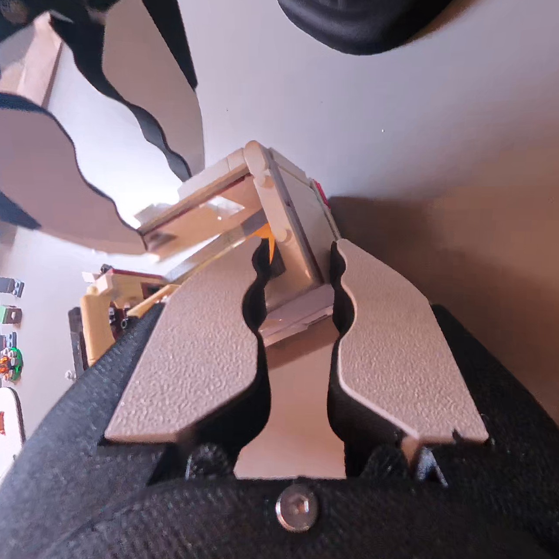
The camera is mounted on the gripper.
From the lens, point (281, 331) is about 0.16 m away.
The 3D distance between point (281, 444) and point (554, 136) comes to 0.20 m.
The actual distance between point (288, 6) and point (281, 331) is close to 0.20 m.
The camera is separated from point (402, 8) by 0.16 m.
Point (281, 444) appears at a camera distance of 0.19 m.
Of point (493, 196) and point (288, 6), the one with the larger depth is point (288, 6).
